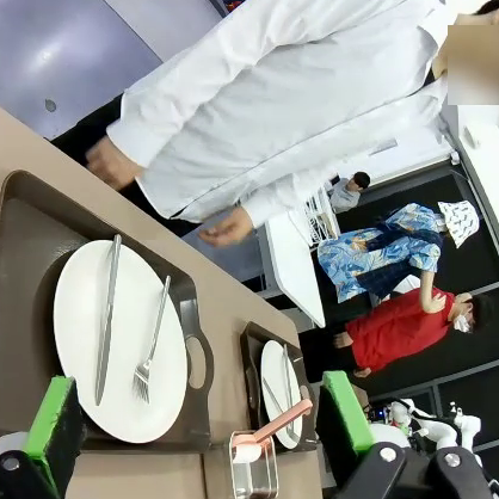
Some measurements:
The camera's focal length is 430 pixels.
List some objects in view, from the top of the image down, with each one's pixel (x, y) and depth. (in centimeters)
1. white bucket hat: [462, 220]; 182.1 cm
2. white plate: [82, 284]; 48.7 cm
3. silver table knife: [105, 336]; 48.9 cm
4. brown plastic tray: [253, 338]; 95.7 cm
5. white plate: [276, 367]; 99.3 cm
6. silver fork: [141, 374]; 54.3 cm
7. pink handled brush: [303, 406]; 64.1 cm

